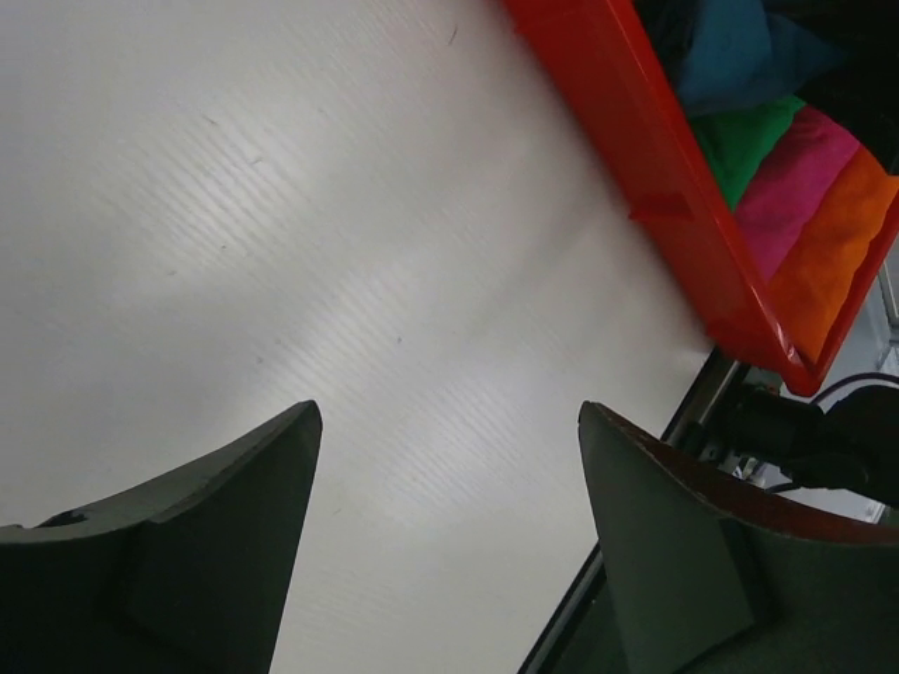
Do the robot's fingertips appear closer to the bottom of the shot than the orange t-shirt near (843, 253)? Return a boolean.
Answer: True.
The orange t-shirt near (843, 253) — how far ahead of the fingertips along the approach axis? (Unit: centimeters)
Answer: That'd be 25.4 cm.
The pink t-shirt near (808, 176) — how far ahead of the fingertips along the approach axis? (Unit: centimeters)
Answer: That'd be 27.8 cm.
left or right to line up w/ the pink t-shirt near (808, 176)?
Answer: From what I can see, right.
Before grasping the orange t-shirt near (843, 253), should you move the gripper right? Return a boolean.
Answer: True
